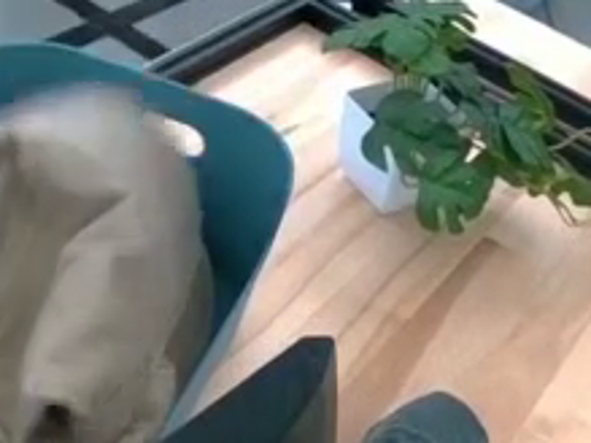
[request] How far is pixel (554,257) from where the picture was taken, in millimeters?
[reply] Maybe 594 mm.
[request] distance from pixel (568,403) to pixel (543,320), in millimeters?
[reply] approx 65 mm
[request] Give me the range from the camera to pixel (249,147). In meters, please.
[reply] Estimated at 0.479 m.
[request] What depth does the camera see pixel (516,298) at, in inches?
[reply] Approximately 22.1 in.
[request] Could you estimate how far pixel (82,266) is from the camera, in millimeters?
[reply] I'd estimate 404 mm.
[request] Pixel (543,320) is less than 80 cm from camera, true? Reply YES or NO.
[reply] YES
